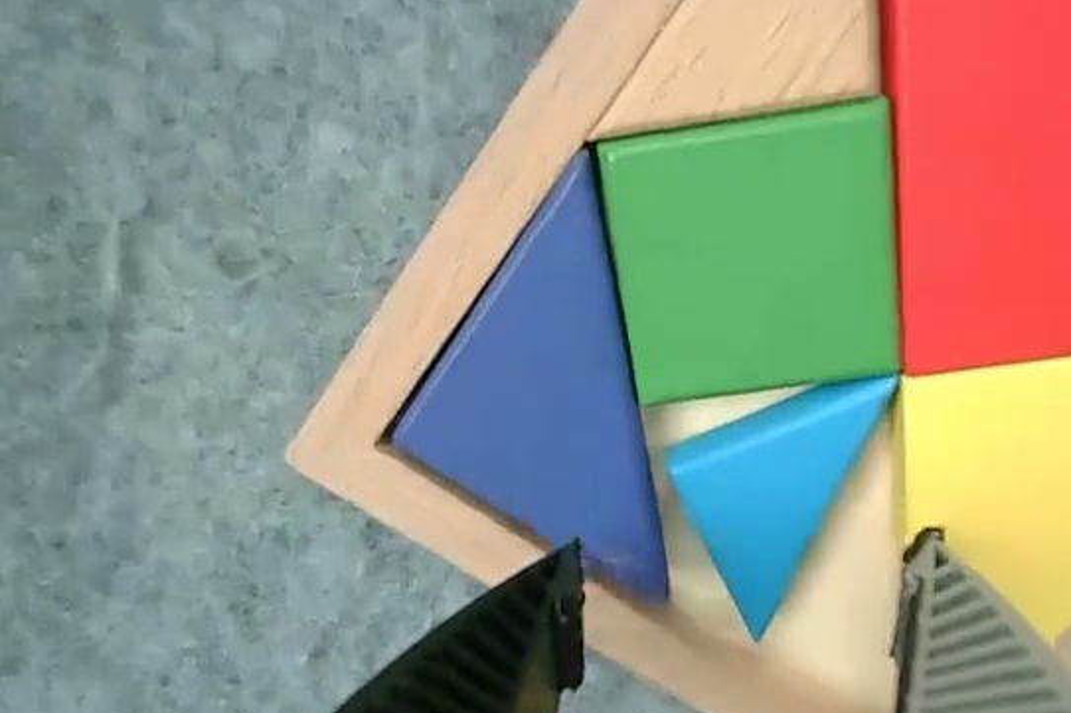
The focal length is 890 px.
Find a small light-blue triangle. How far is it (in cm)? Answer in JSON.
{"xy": [771, 471], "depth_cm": 12.8}
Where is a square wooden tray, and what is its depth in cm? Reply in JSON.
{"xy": [479, 243], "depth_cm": 11.4}
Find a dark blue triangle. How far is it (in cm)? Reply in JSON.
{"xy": [544, 403], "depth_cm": 12.4}
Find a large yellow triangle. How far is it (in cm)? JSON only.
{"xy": [1068, 471], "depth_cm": 12.5}
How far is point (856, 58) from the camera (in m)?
0.10
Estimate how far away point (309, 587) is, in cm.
14.6
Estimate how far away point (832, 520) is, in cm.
13.7
